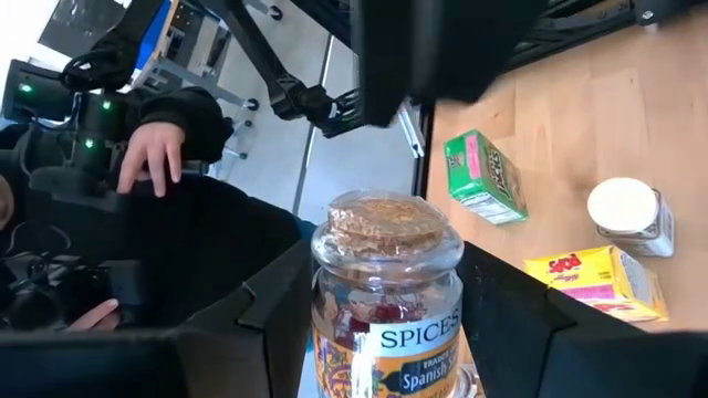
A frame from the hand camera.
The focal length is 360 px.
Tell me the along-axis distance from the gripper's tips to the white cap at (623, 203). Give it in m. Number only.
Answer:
0.166
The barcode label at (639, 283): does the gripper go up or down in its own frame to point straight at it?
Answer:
down
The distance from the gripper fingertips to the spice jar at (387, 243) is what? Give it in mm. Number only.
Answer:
31
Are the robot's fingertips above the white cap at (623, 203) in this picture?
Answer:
no
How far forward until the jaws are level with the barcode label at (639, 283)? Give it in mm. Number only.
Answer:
138
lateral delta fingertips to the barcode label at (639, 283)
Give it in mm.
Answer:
211 to the right
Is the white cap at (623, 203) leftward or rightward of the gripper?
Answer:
right
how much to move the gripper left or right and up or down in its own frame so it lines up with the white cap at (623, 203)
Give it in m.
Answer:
0.204 to the right; 0.049 down
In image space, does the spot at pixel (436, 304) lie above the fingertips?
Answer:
no
